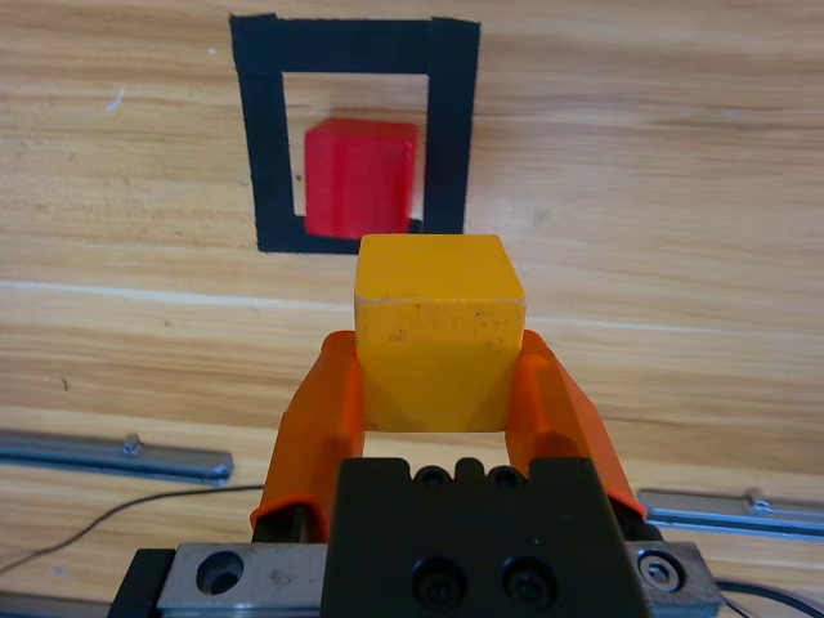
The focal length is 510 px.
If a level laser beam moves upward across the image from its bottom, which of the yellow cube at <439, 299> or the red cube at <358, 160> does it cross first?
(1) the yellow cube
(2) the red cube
(1) the yellow cube
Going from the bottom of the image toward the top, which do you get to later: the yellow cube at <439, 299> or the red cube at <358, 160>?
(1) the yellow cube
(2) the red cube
(2) the red cube
